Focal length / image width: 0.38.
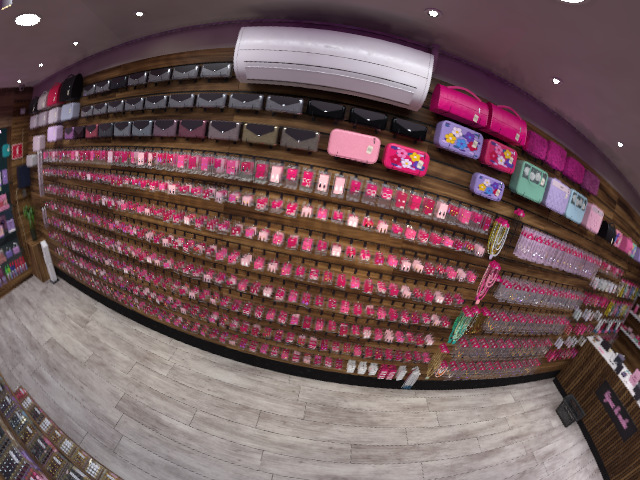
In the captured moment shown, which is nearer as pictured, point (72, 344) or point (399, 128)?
point (399, 128)

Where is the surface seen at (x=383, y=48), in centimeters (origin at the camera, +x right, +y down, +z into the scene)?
(32.7, -98.5, 96.6)

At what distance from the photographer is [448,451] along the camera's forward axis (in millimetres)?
1437

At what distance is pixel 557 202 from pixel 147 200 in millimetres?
3221

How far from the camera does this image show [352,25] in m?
1.09

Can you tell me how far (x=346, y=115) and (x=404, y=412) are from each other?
2.58 metres

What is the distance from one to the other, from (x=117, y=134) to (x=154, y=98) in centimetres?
49.4

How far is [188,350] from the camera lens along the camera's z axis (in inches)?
84.05

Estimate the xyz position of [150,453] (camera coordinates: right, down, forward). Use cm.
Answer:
(-128.7, 162.1, 103.0)

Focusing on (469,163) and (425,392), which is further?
(425,392)

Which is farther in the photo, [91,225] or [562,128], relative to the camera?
[91,225]

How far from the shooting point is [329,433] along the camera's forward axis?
1.64m

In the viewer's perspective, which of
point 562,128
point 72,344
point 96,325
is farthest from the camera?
point 96,325

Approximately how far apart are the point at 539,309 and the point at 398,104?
7.749 ft

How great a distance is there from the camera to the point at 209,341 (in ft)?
7.00

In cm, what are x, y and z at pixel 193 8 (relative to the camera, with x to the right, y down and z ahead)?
(-77.7, -142.2, 88.0)

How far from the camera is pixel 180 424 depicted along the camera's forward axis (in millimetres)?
1378

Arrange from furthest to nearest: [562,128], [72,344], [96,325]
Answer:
[96,325]
[72,344]
[562,128]

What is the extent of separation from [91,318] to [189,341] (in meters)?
1.43

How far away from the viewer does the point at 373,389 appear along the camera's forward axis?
2151mm

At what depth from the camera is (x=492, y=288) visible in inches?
61.06

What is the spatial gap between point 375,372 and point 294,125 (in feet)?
6.66

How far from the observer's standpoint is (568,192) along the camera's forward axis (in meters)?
1.17
